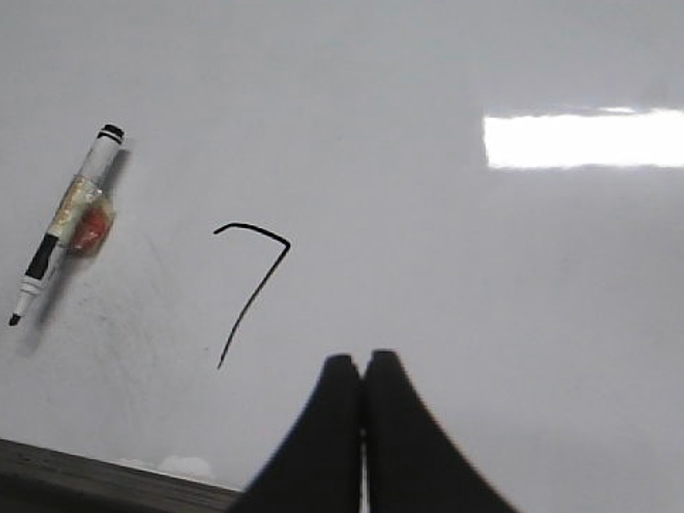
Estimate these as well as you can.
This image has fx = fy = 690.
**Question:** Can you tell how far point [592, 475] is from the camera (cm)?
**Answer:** 31.1

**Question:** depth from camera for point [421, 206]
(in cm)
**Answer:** 38.4

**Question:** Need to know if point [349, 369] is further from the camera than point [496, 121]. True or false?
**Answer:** false

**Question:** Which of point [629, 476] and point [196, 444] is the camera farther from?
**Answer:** point [196, 444]

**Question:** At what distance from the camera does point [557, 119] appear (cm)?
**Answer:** 37.3

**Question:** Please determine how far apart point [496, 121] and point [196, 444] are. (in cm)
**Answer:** 24.2

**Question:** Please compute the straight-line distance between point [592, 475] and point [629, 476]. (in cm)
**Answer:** 1.5

